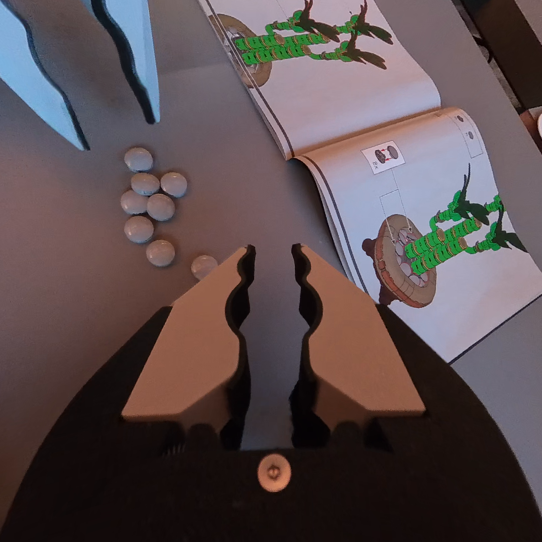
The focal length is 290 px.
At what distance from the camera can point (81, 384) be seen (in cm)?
14.9

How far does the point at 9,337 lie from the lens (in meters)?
0.146

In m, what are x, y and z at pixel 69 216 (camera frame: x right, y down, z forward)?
(-0.114, -0.031, 0.168)

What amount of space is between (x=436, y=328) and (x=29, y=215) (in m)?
0.269

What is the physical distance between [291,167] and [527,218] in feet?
0.762

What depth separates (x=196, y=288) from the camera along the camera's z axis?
10.3 cm

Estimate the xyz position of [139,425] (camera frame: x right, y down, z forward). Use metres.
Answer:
(-0.028, 0.033, 0.062)

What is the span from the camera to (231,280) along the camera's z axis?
107 millimetres

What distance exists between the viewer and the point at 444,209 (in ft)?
0.755

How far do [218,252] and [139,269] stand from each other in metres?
0.047

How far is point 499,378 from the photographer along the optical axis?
210 mm

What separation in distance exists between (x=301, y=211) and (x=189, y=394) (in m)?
0.162

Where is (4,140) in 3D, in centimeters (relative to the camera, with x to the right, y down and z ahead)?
(-15.2, -7.4, 17.0)

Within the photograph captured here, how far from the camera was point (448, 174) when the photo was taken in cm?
23.3

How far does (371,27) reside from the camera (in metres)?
0.274

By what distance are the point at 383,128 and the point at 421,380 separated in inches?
9.04

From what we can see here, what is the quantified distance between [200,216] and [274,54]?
0.514ft

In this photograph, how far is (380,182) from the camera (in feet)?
0.682
